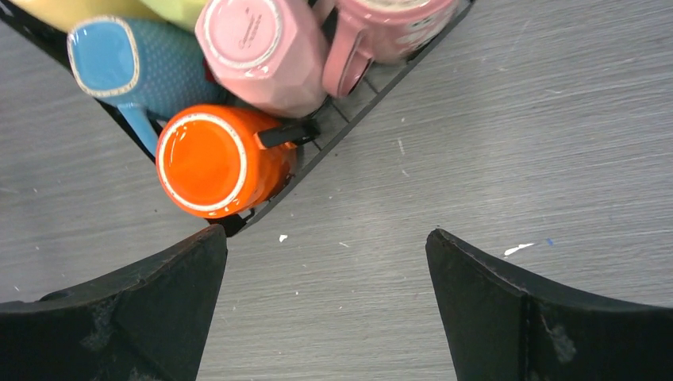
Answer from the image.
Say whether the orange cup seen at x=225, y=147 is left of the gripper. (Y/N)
Y
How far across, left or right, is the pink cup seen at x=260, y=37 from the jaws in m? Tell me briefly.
From here, 0.038 metres left.
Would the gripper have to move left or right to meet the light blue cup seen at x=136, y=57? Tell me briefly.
Easy: left.
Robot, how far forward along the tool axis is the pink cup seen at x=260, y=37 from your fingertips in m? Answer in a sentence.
That'd be 0.115 metres.
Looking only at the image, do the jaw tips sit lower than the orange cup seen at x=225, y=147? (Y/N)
Y.
